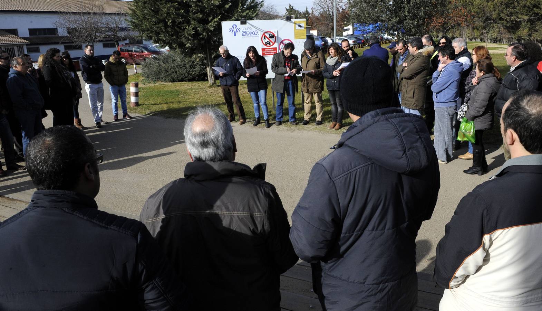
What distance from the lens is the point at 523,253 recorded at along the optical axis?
1.88m

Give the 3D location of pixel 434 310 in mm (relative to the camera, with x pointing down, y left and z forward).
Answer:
(1173, -1238, 3123)

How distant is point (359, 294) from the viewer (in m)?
2.17

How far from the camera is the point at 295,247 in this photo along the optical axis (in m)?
2.21

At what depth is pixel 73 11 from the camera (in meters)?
48.3

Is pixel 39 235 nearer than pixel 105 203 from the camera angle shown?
Yes

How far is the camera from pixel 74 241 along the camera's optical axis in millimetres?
1628

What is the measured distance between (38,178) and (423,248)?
3.98 m

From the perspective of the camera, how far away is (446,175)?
22.1 ft

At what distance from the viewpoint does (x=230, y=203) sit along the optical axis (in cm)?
219

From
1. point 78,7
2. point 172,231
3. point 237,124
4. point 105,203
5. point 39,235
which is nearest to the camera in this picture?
point 39,235

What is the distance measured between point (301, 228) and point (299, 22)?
1219cm

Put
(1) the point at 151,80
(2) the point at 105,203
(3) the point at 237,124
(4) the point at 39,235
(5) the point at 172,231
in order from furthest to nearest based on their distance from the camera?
(1) the point at 151,80
(3) the point at 237,124
(2) the point at 105,203
(5) the point at 172,231
(4) the point at 39,235

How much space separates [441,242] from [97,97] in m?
11.2

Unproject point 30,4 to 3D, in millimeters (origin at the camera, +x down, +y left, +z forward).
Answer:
(-19166, 30469, 52312)

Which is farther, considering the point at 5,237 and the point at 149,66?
the point at 149,66

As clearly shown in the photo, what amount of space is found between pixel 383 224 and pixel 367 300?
42 cm

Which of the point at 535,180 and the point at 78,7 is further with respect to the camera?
the point at 78,7

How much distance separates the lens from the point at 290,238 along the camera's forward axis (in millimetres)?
2256

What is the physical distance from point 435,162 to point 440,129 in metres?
5.27

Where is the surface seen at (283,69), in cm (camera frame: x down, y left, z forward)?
(-209, -30, 1002)

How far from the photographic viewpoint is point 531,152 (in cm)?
197

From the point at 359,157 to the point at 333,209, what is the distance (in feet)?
0.97
